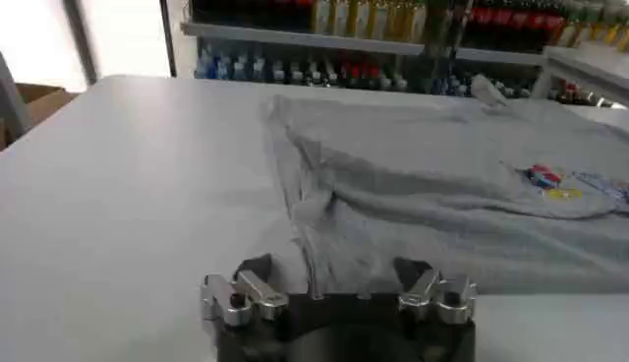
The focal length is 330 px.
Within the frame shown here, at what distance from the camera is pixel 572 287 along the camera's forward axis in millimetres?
239

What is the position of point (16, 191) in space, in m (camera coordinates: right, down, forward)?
(-0.243, 0.005, 0.262)

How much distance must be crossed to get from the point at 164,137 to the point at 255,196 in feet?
0.475

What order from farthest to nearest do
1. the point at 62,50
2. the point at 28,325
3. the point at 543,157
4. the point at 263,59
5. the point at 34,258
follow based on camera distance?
the point at 62,50 → the point at 263,59 → the point at 543,157 → the point at 34,258 → the point at 28,325

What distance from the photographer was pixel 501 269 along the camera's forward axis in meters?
0.239

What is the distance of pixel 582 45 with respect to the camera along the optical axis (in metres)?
1.054

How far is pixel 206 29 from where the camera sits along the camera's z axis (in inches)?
43.51

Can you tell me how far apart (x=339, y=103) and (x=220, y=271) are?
0.331 m

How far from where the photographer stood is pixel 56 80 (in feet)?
5.783

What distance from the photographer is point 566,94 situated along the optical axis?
1420 millimetres

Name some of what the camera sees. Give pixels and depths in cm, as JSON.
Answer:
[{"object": "shirt", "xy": [462, 186], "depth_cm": 32.1}]

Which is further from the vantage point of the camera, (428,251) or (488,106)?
(488,106)

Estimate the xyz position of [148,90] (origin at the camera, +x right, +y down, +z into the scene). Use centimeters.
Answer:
(-23.5, -13.5, 45.5)

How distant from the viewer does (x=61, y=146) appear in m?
0.322

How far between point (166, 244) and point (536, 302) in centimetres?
26.6

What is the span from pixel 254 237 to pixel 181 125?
0.680 ft

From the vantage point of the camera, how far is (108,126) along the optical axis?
0.363 meters

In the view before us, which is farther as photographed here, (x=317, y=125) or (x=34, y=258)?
(x=317, y=125)
